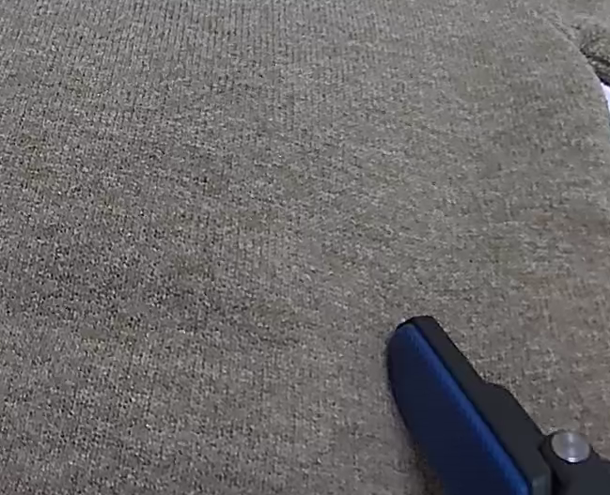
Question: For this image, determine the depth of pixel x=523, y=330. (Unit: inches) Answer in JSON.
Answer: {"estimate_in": 4.7}

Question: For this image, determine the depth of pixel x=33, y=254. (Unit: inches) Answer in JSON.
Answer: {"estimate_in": 3.9}

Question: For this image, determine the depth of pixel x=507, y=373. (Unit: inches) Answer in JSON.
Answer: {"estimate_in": 4.4}

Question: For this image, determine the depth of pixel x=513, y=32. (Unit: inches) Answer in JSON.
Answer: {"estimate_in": 6.6}

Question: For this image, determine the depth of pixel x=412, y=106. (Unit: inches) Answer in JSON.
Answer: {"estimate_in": 5.6}

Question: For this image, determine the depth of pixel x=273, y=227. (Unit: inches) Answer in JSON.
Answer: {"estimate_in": 4.5}

